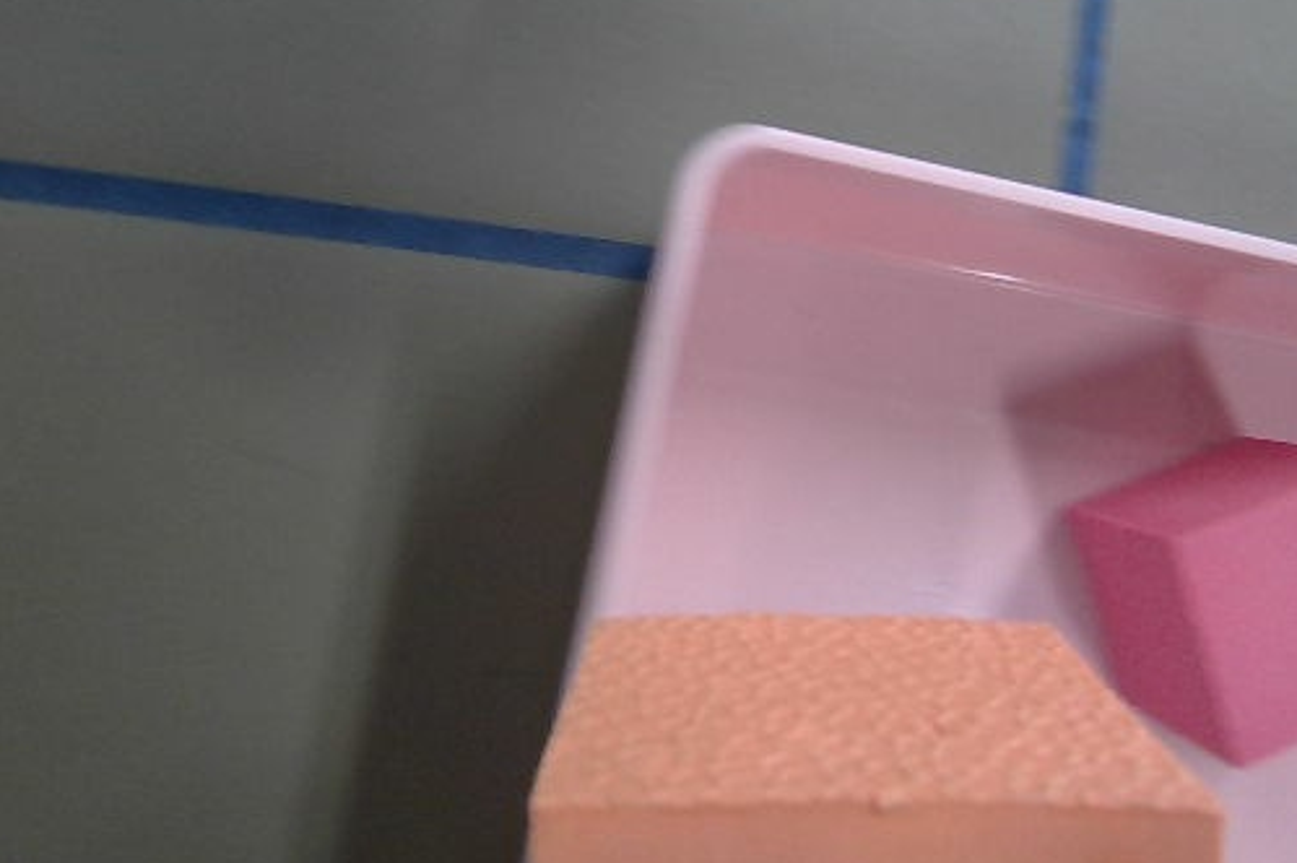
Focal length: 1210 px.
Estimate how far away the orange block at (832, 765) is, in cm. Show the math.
Actual size ~ 5.8 cm
Opposite edges: (541, 765), (1181, 765)
Size in the image = 1181 - 541 = 640 px
Distance = focal length * actual size / size in the image = 1210 * 5.8 / 640 = 11.0 cm
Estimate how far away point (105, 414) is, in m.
0.306
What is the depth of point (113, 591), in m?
0.306
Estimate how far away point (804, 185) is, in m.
0.269
